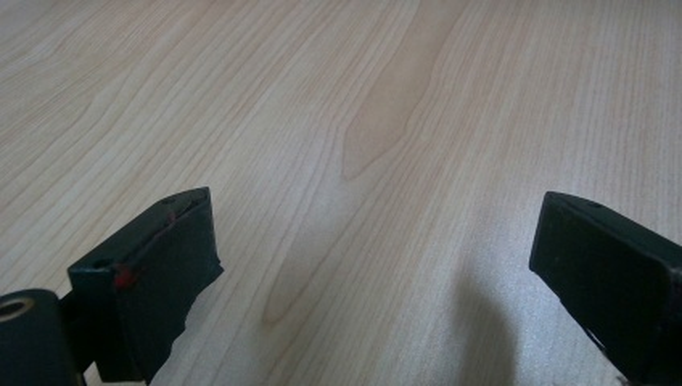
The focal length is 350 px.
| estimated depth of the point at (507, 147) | 5.5 in |
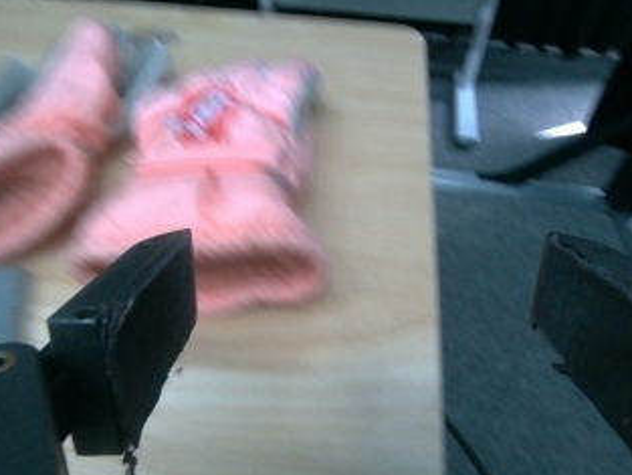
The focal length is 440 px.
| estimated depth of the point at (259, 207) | 6.5 in |
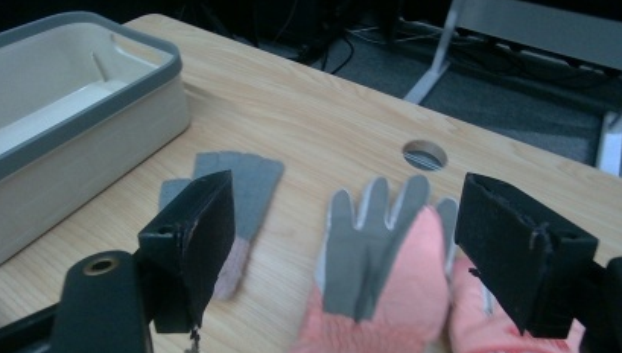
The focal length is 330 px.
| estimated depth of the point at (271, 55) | 20.0 in |
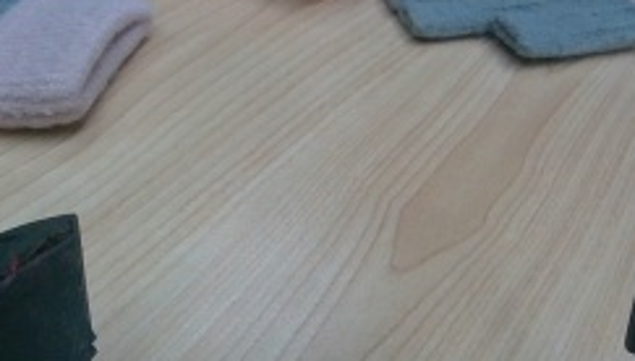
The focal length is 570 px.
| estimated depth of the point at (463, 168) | 7.5 in |
